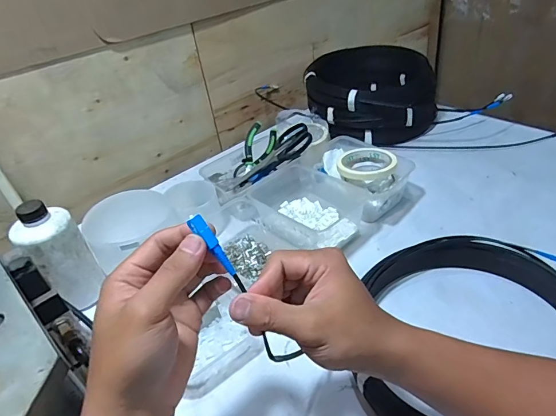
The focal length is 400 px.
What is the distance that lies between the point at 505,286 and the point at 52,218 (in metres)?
0.593

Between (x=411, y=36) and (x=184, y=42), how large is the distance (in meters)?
0.896

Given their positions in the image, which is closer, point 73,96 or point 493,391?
point 493,391

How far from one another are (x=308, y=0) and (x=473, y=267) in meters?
0.843

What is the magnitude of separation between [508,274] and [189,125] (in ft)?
2.448

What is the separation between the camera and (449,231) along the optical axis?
611 millimetres

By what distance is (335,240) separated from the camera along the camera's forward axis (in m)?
0.597

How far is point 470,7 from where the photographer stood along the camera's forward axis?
1.311 m

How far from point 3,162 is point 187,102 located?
14.86 inches

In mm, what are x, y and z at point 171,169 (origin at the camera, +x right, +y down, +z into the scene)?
(-255, -93, 988)

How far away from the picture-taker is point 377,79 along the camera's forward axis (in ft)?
3.234

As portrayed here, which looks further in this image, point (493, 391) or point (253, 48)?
point (253, 48)

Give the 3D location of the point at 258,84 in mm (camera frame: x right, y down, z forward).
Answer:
(-50, -327, 1067)

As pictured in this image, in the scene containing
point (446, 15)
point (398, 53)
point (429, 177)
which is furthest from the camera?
point (446, 15)

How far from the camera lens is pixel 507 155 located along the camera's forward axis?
717mm

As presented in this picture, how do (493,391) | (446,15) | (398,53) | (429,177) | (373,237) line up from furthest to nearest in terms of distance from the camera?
(446,15)
(398,53)
(429,177)
(373,237)
(493,391)

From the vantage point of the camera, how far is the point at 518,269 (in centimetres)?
49.0

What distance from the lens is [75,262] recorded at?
551 mm

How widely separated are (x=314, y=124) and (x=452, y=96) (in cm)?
98.5

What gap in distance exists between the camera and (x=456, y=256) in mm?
539

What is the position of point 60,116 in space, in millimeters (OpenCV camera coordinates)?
(-399, -170, 771)

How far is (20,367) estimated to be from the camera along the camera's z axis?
25.9cm

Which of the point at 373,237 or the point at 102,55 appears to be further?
the point at 102,55
